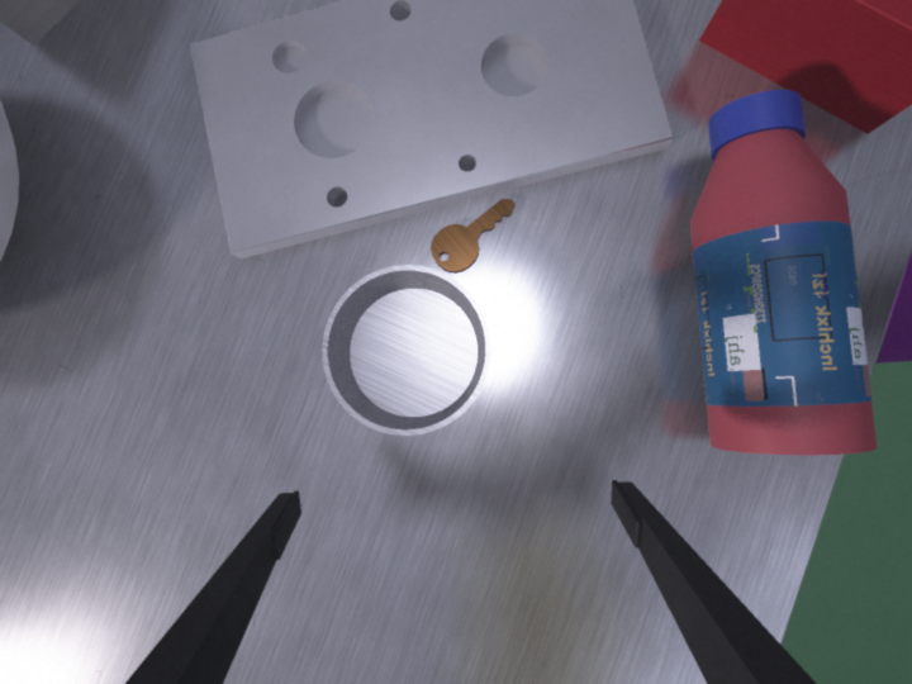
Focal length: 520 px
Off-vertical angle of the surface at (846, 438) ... 78 degrees
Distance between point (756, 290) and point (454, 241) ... 4.4 inches
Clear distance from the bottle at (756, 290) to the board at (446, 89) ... 0.5 inches
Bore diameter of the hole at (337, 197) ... 0.3 inches
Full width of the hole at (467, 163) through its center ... 0.3 inches
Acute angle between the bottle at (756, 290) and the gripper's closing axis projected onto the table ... 89 degrees
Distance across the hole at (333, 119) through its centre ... 1.4 inches
